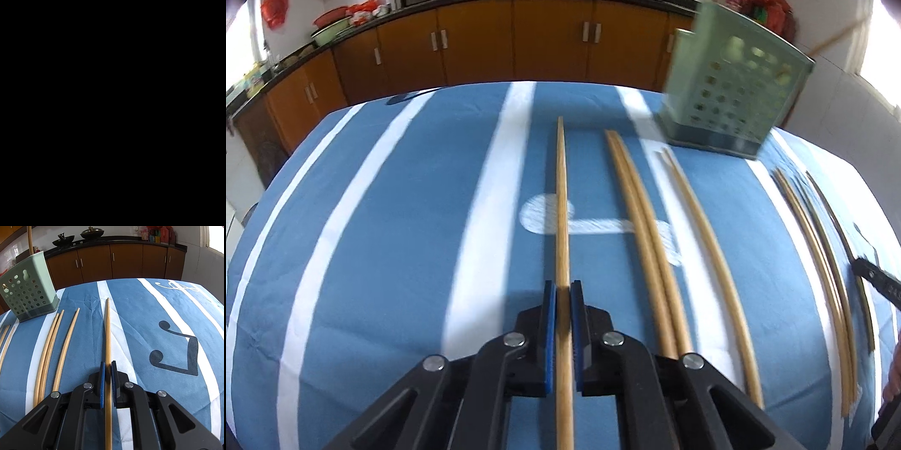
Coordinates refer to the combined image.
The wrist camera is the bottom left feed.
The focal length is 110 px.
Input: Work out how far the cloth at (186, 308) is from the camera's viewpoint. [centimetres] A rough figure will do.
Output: around 21 centimetres
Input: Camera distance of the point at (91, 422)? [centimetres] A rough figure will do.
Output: around 9 centimetres
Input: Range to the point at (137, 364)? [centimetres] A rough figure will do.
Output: around 13 centimetres
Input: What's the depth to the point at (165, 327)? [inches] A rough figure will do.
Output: around 7 inches
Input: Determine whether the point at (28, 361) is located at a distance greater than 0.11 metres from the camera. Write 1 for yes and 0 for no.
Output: 1
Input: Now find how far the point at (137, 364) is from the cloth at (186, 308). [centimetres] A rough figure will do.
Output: around 20 centimetres
